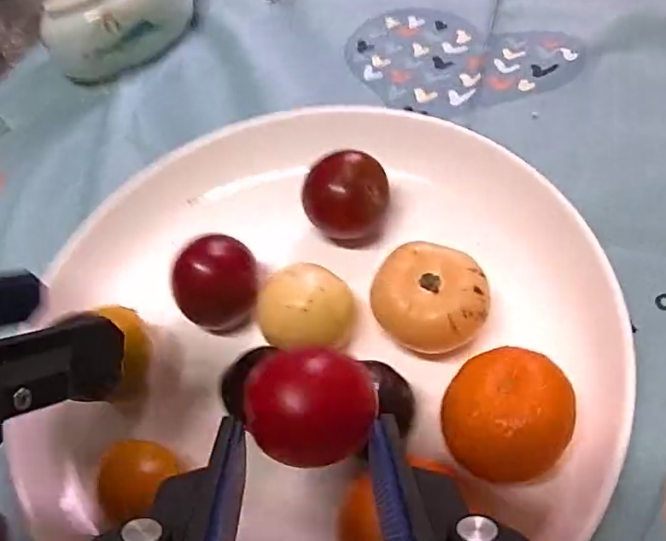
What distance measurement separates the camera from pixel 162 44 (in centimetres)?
39.0

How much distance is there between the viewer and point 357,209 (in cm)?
22.1

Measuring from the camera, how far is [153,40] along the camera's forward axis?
37.9 cm

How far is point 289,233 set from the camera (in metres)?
0.252

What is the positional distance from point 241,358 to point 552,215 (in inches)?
5.39

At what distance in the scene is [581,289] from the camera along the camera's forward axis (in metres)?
0.187

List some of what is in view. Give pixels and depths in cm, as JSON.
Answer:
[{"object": "red tomato", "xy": [310, 396], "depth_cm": 11.4}]

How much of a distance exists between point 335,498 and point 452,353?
0.072 metres

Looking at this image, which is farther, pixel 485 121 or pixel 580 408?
pixel 485 121

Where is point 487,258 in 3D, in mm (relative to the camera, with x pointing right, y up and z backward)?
(66, 5, -220)

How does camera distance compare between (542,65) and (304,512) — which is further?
(542,65)

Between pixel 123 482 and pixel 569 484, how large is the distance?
0.493 ft

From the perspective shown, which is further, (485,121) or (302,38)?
(302,38)

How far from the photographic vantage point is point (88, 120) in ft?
1.175

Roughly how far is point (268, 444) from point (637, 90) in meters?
0.312

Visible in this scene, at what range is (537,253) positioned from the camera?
206 millimetres

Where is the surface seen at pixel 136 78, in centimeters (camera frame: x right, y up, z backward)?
(-15.5, 15.6, -38.0)

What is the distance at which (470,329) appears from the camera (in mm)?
183
